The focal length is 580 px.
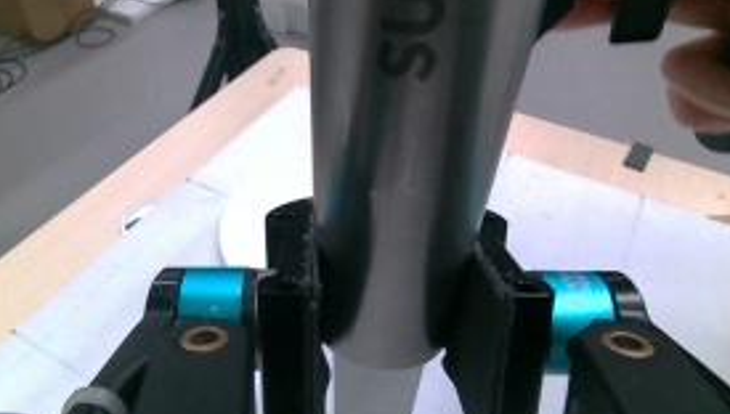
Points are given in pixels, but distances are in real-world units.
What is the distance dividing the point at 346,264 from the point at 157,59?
205.1 cm

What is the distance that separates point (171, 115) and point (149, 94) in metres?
0.145

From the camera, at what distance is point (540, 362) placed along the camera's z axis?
0.263ft

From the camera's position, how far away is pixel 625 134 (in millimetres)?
1746

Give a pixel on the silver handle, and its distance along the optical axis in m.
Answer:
[412, 102], 0.068 m

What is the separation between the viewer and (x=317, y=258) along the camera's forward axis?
3.55 inches

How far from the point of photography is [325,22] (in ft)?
0.217

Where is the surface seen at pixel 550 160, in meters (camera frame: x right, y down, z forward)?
(0.190, -0.047, 0.608)

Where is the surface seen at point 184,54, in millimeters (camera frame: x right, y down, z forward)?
(-630, -531, 1979)

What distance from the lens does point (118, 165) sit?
60.27 inches

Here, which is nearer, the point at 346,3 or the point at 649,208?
the point at 346,3

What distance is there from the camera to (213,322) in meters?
0.072

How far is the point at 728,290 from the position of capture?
475 mm

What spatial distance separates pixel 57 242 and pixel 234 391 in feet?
1.668

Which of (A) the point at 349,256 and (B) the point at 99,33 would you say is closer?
(A) the point at 349,256

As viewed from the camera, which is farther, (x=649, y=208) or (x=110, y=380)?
(x=649, y=208)

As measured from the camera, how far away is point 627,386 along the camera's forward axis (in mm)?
64

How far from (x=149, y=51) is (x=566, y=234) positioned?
5.996 feet
